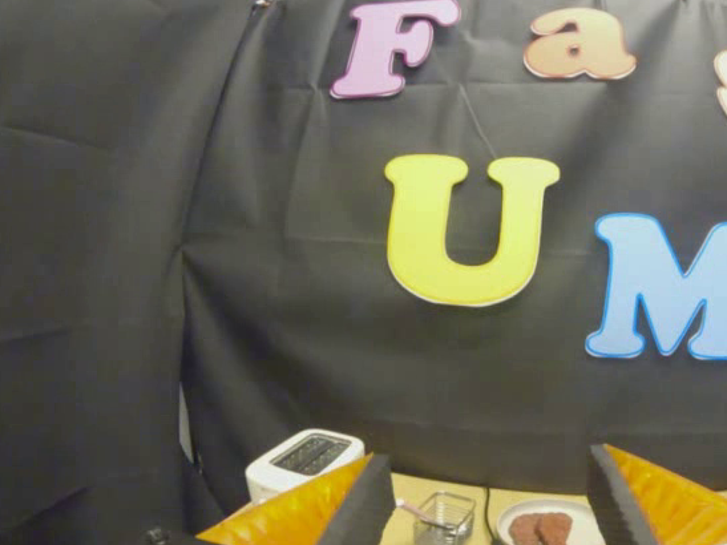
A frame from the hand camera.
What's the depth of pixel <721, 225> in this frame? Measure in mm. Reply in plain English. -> Somewhere near 613 millimeters.
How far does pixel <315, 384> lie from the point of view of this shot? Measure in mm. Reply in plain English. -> That's 941 millimeters.
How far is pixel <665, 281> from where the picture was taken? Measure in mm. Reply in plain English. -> About 660 millimeters from the camera.
